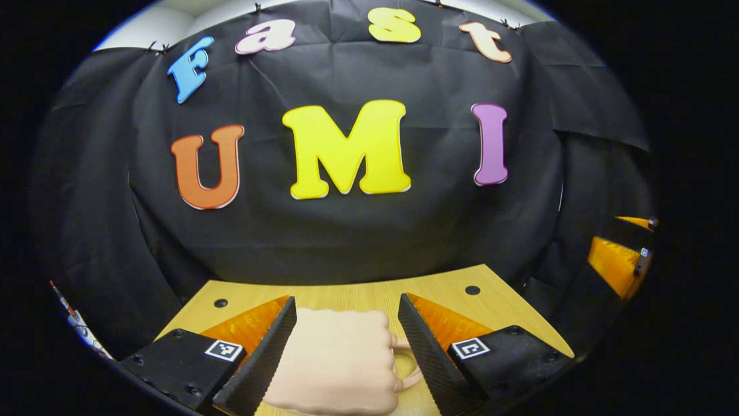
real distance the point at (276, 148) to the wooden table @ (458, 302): 75.7cm
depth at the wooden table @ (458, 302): 57.5cm
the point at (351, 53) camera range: 43.3cm
